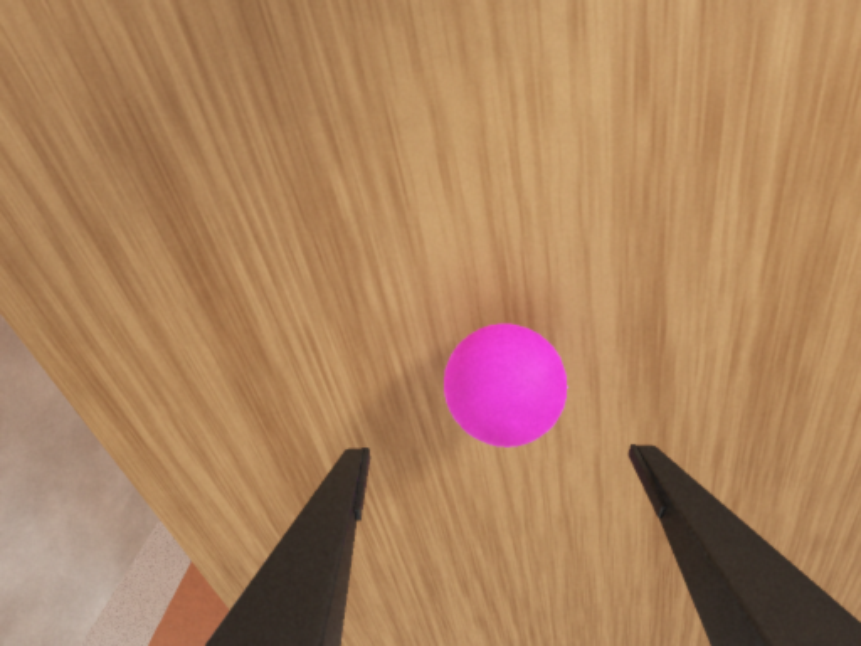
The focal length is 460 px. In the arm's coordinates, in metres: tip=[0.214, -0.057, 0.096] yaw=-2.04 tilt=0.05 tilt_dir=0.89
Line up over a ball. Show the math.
Ball: at (505, 386)
Going straight down, the gripper lands at: (480, 280)
Gap right in the image: about 0.008 m
Gap up in the image: about -0.023 m
Image right, in the arm's axes = (cos(yaw), sin(yaw)) = (cos(-2.04), sin(-2.04)) = (-0.452, -0.892)
Image up, in the arm's axes = (-sin(yaw), cos(yaw)) = (0.892, -0.452)
Move = gap right * image right + gap up * image up = 0.008 * (-0.452, -0.892) + (-0.023) * (0.892, -0.452) = (-0.024, 0.003) m
Goal = tip + move = (0.214, -0.057) + (-0.024, 0.003) = (0.190, -0.054) m
Distance to move = sqrt((-0.024)^2 + 0.003^2) = 0.024 m
Lined up already (within 0.02 m)? 0.024 >= 0.02, so no
